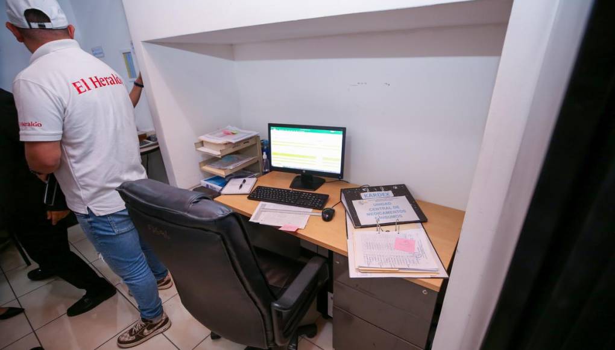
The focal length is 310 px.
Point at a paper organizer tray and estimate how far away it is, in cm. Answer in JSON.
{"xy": [224, 147], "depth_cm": 167.6}
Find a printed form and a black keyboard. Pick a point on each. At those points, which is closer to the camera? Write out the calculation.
Printed form: pixel (394, 251), depth ≈ 114.1 cm
Black keyboard: pixel (289, 197), depth ≈ 151.8 cm
Compare the depths: 114.1 < 151.8
Answer: printed form
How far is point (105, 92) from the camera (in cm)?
127.9
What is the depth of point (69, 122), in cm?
120.6
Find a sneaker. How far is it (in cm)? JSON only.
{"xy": [143, 331], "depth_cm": 157.4}
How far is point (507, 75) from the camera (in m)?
0.725
